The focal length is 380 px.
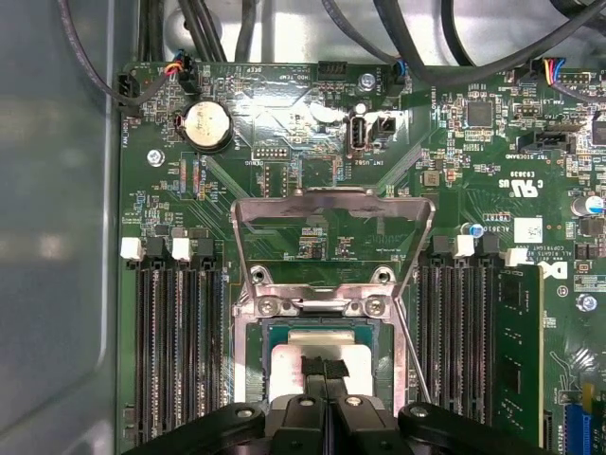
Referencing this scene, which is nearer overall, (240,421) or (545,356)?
(240,421)

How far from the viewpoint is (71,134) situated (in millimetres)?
137

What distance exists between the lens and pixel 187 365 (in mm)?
165

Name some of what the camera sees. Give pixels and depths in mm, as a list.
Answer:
- green motherboard (285, 124): 170 mm

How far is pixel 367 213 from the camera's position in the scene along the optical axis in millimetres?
170

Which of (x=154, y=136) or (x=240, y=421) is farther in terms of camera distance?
(x=154, y=136)

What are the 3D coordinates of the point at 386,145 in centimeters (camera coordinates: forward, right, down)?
(17.0, 3.8, -3.9)

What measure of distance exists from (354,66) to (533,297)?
123mm

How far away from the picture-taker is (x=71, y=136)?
0.449 ft

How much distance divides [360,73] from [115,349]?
0.545ft

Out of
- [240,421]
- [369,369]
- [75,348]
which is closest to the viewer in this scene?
[240,421]

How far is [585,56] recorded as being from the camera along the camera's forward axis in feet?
0.61

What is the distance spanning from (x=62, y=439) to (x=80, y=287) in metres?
0.05

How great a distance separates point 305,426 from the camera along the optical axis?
9.7 centimetres

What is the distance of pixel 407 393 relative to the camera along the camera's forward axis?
16.7 centimetres

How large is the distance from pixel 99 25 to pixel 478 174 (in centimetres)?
17.7

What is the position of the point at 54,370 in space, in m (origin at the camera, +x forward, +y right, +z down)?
(0.129, -0.086, 0.048)

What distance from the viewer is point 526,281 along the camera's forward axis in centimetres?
14.3
